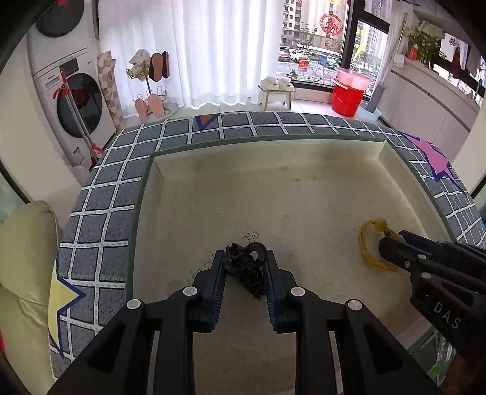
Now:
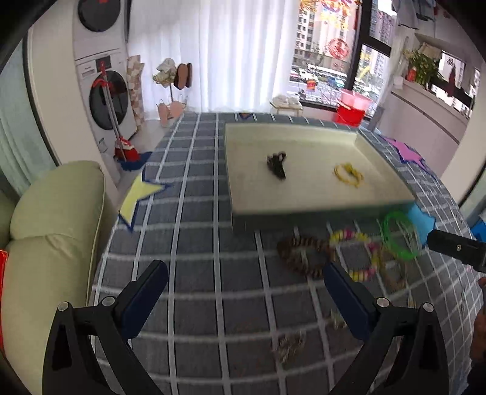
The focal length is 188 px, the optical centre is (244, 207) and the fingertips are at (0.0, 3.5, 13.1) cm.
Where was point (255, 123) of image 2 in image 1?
[212, 145]
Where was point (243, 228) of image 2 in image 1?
out of view
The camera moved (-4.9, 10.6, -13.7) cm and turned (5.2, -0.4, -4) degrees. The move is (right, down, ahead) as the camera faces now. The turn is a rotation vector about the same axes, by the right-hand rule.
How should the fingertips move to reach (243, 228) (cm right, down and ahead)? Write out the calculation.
Match in image 1: out of view, so can't triangulate
Depth ≈ 18.6 cm
Right of the camera = (x - centre x) · depth / focal length = (243 - 244) · 18.6 / 188 = -0.1 cm
Down from the camera = (y - centre y) · depth / focal length = (228 - 207) · 18.6 / 188 = 2.1 cm
From the fingertips = (right, down, depth) - fingertips = (-0.1, 2.1, 18.6) - (0.0, 3.5, 13.1) = (-0.1, -1.4, 5.5) cm
Between the fingers? no
